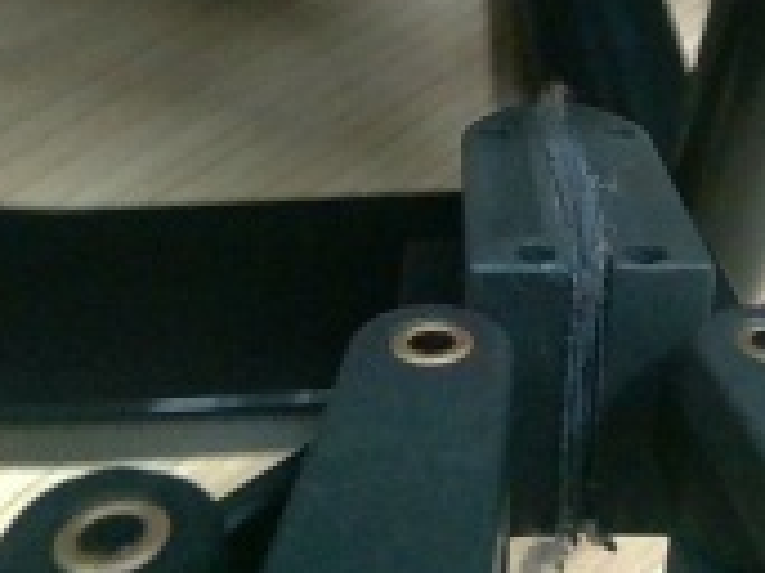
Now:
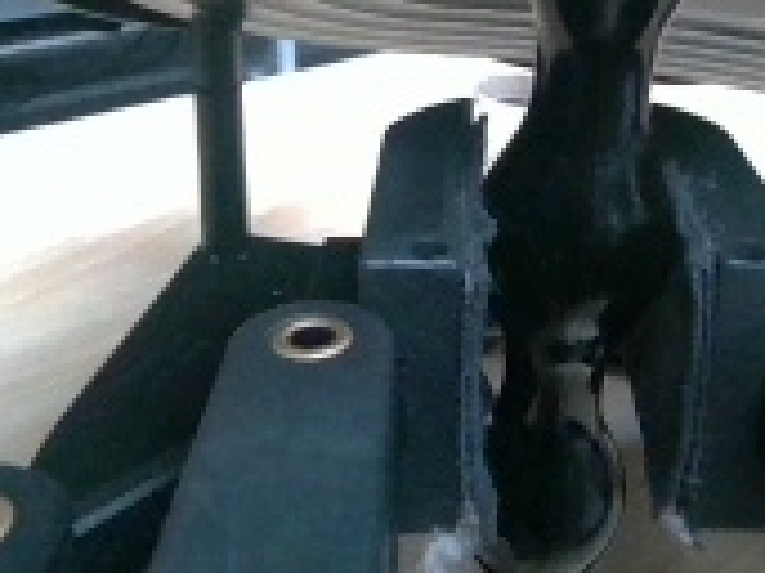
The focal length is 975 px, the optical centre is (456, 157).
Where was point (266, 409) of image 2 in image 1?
on the gripper
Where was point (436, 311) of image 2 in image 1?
on the gripper
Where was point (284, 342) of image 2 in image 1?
on the gripper
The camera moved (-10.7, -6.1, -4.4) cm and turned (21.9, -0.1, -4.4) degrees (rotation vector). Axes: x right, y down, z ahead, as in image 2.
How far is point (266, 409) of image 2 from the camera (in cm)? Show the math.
Same point in image 1: it moves with the camera, so can't triangulate
Estimated depth ≈ 6.5 cm
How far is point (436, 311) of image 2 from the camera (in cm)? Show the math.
Same point in image 1: it moves with the camera, so can't triangulate
Estimated depth ≈ 7.8 cm
